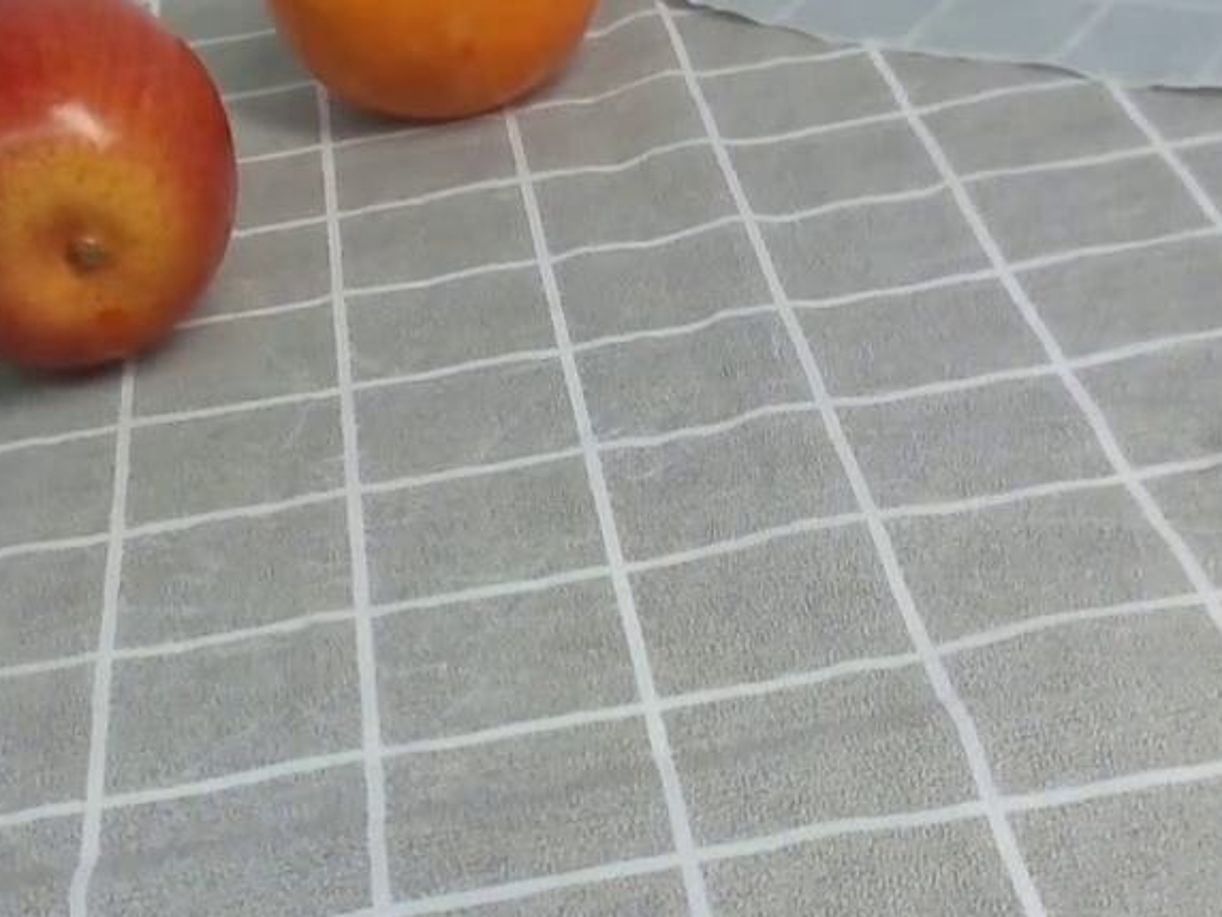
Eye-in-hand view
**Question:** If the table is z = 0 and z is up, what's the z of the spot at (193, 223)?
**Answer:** about 33 millimeters

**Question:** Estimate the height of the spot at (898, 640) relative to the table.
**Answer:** about 0 millimeters

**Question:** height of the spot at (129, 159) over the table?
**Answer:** about 51 millimeters

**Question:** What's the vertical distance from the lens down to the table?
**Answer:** about 218 millimeters

